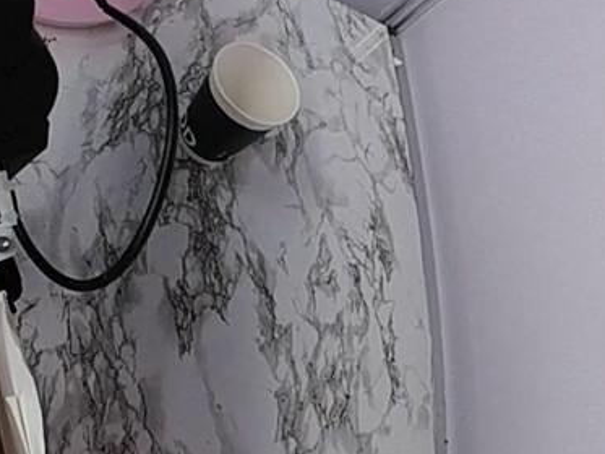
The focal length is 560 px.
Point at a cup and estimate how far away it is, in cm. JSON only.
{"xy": [247, 96], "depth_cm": 46.5}
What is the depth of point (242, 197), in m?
0.566
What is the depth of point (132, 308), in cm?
47.6
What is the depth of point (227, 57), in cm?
46.5
